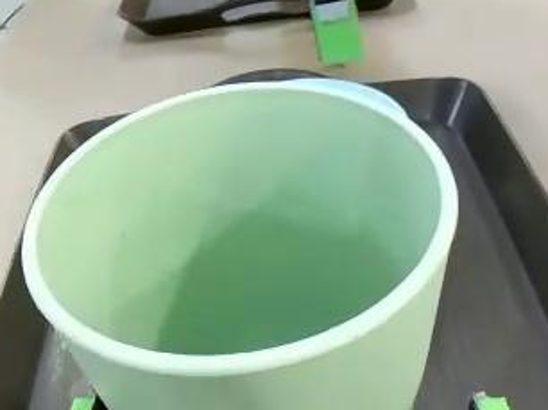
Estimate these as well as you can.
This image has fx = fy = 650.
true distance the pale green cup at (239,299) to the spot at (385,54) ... 39 centimetres
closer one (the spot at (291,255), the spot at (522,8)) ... the spot at (291,255)
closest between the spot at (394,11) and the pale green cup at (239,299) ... the pale green cup at (239,299)
